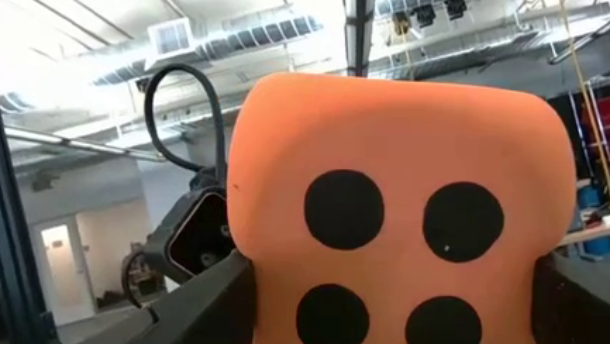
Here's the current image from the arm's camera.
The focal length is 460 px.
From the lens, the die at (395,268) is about 97 millimeters away.
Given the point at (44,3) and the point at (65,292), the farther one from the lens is the point at (65,292).
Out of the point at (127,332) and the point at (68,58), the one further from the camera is the point at (68,58).
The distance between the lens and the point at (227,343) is 82 millimeters.
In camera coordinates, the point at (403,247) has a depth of 97 millimeters.
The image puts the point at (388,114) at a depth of 97 millimeters.
